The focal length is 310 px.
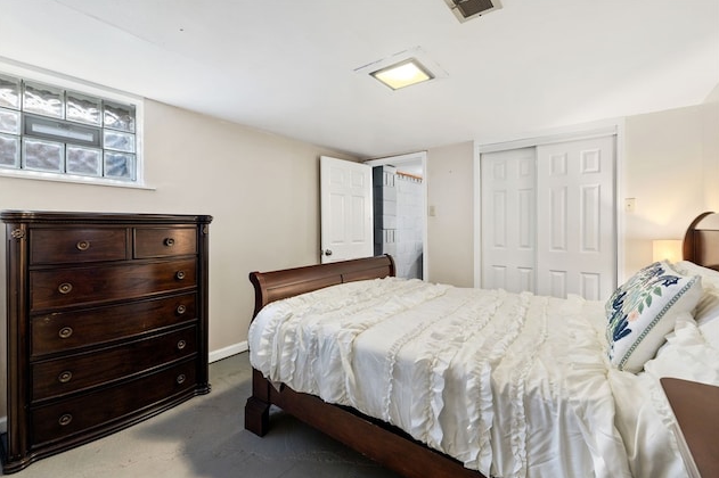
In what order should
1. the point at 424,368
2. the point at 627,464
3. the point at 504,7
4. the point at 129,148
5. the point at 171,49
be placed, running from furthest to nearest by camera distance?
the point at 129,148 → the point at 171,49 → the point at 504,7 → the point at 424,368 → the point at 627,464

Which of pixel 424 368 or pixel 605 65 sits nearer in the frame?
pixel 424 368

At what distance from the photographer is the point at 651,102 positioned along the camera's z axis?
2382mm

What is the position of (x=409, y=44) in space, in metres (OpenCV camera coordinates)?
(0.27, -1.03, 1.66)

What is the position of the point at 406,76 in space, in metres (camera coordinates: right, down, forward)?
(0.30, -1.04, 2.00)

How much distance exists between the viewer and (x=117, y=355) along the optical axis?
5.80ft

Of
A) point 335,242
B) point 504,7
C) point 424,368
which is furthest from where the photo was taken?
point 335,242

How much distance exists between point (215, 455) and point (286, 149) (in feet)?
8.95

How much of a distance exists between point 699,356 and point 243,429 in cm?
204

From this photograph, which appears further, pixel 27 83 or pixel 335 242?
pixel 335 242

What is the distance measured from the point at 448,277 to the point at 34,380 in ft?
11.0

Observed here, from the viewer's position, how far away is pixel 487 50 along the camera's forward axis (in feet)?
5.59

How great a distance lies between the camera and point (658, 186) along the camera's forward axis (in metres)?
2.53

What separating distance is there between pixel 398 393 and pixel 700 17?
2.13 m

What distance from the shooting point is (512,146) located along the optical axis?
10.4 ft

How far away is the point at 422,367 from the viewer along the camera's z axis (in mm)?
1149

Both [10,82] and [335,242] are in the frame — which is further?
[335,242]

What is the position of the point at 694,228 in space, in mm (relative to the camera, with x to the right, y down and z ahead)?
(2295, -73, 2154)

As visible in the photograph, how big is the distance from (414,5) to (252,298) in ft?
8.87

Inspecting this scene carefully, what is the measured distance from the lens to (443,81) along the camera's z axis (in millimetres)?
2058

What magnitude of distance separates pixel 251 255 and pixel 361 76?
194cm

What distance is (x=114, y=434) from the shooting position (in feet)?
5.71

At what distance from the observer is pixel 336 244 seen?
3.76 metres
